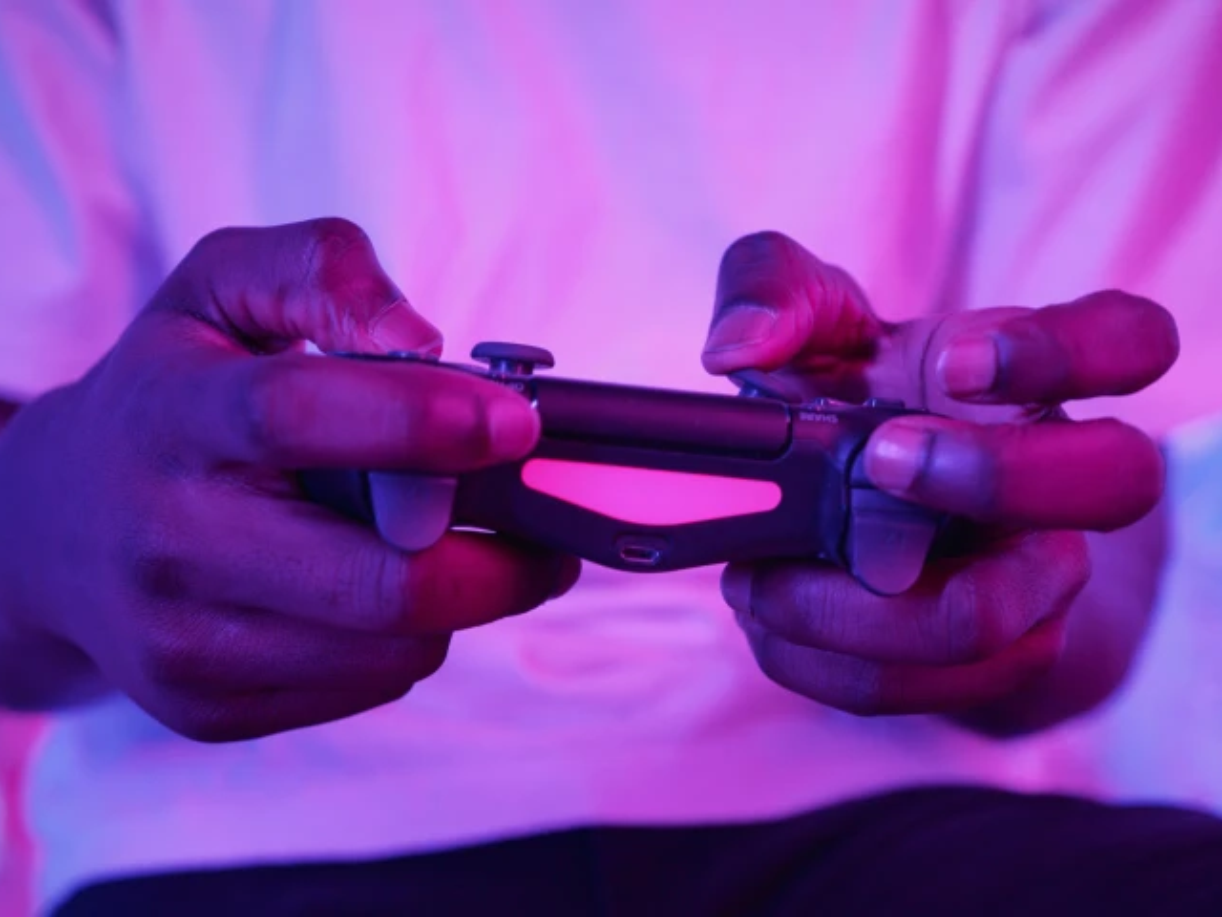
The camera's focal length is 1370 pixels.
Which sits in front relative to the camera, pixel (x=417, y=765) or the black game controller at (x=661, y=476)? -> the black game controller at (x=661, y=476)
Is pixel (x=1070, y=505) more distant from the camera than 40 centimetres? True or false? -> false
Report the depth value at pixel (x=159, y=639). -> 33.4 centimetres
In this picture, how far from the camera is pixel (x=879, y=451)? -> 29.6 centimetres
